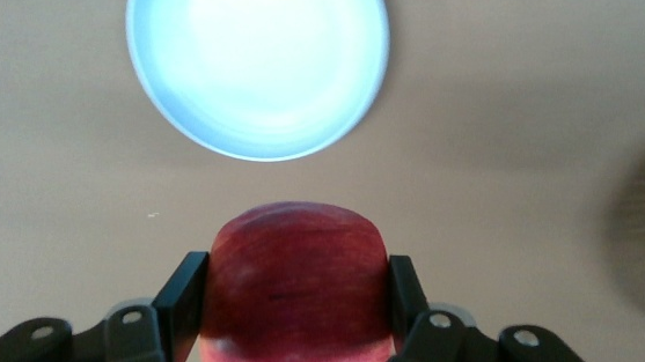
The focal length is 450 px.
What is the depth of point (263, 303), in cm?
12.9
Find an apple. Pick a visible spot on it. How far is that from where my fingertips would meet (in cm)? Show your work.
Where the fingertips would meet: pixel (298, 291), depth ≈ 16.4 cm
Apple: pixel (295, 319), depth ≈ 12.8 cm
Ahead = object depth − fingertip depth = 12.8 − 16.4 = -3.6 cm
Right of the fingertips ≈ 0.2 cm
Down from the fingertips ≈ -0.6 cm
Total distance = √(ahead² + right² + down²) = √((-3.6)² + 0.2² + (-0.6)²) = 3.7 cm
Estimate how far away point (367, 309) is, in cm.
13.6
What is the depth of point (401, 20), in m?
0.347
